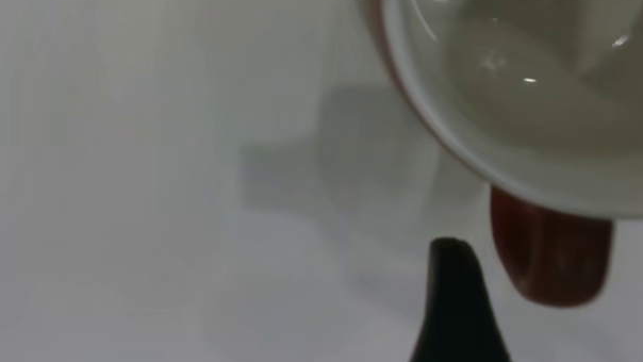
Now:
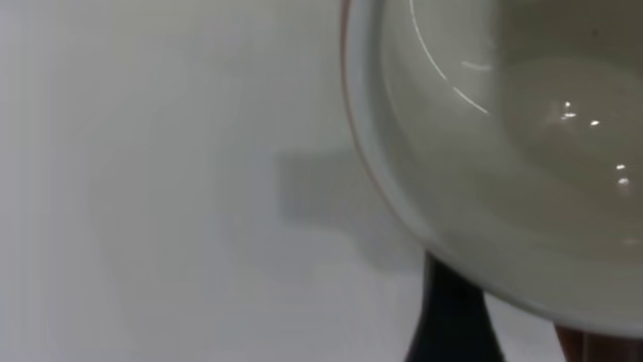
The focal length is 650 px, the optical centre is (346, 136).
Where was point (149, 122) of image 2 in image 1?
out of view
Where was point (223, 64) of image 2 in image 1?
out of view
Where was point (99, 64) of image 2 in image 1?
out of view
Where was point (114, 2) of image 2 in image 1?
out of view
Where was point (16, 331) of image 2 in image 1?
out of view
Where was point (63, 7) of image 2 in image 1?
out of view
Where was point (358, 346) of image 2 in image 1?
out of view
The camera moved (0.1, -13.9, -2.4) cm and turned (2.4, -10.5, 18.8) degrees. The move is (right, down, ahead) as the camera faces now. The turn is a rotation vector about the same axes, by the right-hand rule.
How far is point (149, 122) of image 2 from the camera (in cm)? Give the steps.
Same point in image 1: out of view, so can't triangulate
Depth ≈ 21.3 cm
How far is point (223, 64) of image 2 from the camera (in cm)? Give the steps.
Same point in image 1: out of view, so can't triangulate
Depth ≈ 20.1 cm
